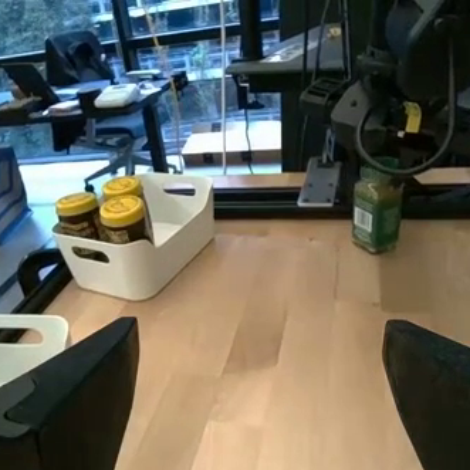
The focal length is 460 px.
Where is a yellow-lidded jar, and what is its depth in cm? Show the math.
Position in the image: (122, 212)
Edge pixels: (119, 196), (128, 242)
Span in the image = sqrt((128 - 119)^2 + (242 - 196)^2) = 47 px
Physical span: about 5.4 cm
Distance from the camera = focal length * physical span / span in the image = 460 * 5.4 / 47 = 52.9 cm
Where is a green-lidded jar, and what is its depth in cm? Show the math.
Position in the image: (378, 192)
Edge pixels: (354, 208), (400, 212)
Span in the image = sqrt((400 - 354)^2 + (212 - 208)^2) = 46 px
Physical span: about 5.2 cm
Distance from the camera = focal length * physical span / span in the image = 460 * 5.2 / 46 = 52.0 cm
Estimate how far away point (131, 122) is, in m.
2.945
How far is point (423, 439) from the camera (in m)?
0.088
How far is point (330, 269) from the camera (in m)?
0.539
